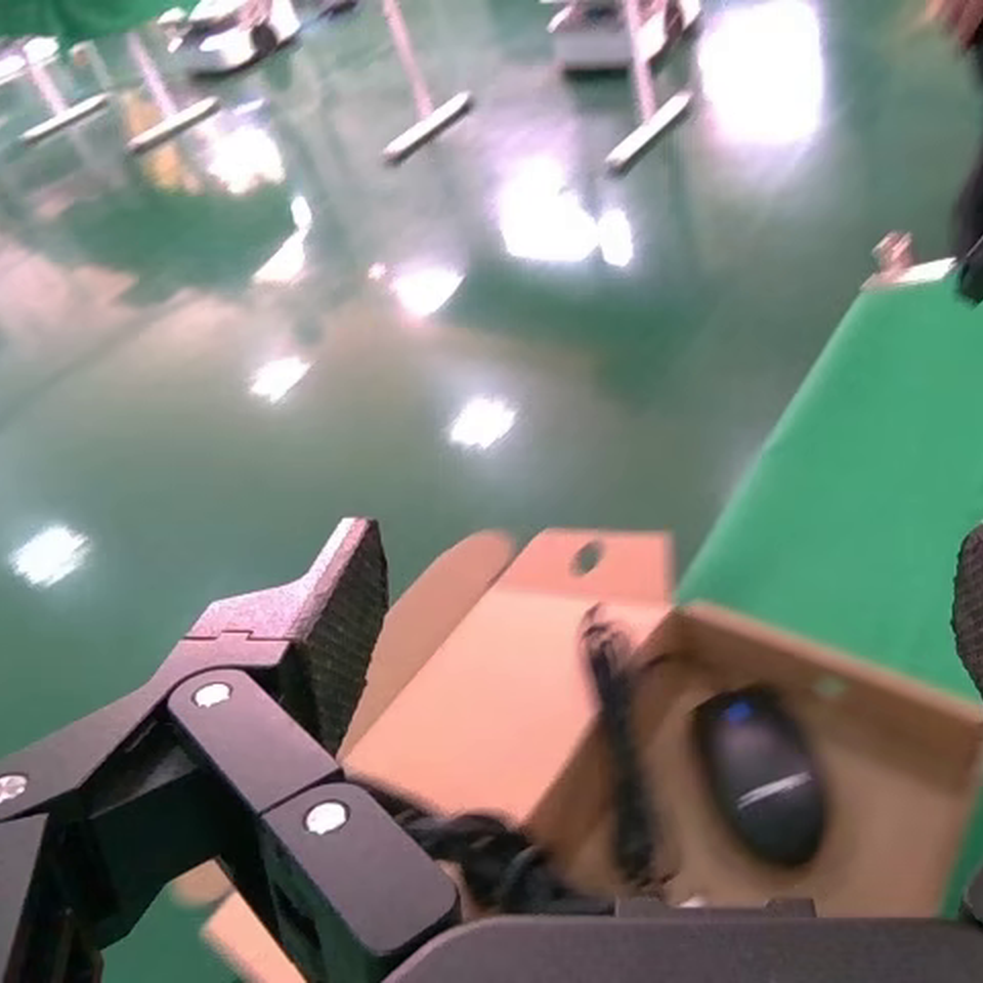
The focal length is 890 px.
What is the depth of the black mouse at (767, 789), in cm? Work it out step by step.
Physical span ≈ 9.6 cm
Edges: (725, 693), (800, 864)
Span in pixels = √((800 − 725)² + (864 − 693)²) = 187 px
Distance from the camera = focal length × physical span / span in pixels = 890 × 9.6 / 187 = 45.7 cm
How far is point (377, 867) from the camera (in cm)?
8.0
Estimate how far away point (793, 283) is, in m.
2.063
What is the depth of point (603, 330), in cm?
206.9
